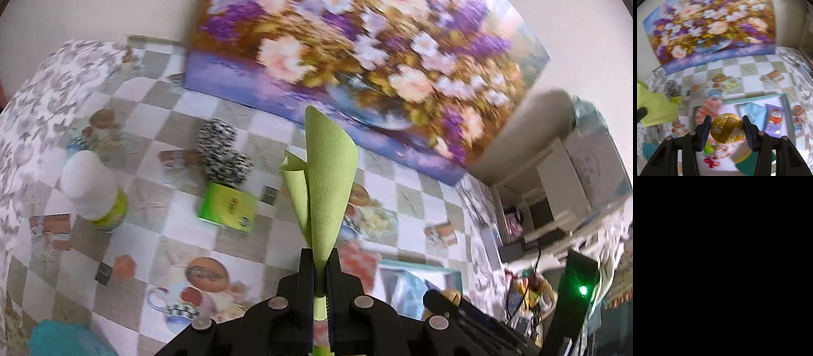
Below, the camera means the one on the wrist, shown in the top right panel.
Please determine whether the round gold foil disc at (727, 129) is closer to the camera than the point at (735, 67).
yes
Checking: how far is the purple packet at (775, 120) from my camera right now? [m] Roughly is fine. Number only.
0.18
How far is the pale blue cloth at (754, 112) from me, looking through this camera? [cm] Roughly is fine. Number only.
20
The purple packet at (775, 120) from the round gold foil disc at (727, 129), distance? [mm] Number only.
162
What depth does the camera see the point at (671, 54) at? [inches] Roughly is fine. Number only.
13
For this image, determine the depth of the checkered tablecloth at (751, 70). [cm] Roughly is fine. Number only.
30
